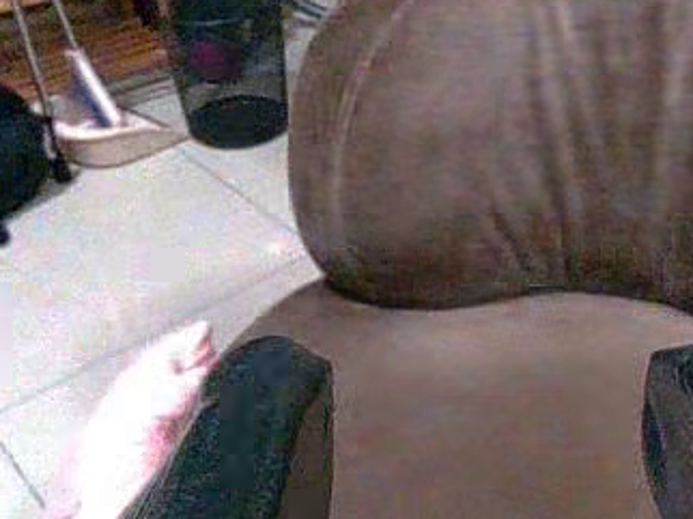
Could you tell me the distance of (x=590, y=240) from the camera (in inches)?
28.25

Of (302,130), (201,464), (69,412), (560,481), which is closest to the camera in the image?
(201,464)

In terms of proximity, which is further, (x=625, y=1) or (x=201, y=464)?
(x=625, y=1)

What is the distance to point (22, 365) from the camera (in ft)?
4.103

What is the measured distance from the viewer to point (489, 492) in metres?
0.554

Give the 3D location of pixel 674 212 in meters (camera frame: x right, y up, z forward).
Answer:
(0.267, 0.037, 0.684)

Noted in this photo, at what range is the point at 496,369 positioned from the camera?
0.656 m

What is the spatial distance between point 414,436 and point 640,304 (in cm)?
26.0

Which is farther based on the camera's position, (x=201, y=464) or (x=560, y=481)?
(x=560, y=481)

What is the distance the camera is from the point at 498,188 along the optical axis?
69.4cm

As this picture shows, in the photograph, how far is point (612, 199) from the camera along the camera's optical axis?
696mm

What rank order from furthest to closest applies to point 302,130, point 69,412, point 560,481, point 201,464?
1. point 69,412
2. point 302,130
3. point 560,481
4. point 201,464

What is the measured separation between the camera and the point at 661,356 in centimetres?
9.7

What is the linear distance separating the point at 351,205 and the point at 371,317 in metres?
0.101

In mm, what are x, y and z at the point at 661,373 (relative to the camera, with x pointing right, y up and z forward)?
(36, -13, 96)

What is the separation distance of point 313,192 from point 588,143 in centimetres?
22.4

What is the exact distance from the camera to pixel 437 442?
591 millimetres

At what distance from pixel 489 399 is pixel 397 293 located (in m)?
0.145

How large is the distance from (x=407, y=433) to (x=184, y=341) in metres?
0.280

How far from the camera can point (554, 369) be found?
2.146ft

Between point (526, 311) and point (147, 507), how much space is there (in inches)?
26.91

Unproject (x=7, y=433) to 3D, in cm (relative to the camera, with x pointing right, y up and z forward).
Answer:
(-43.2, -22.7, 115.0)
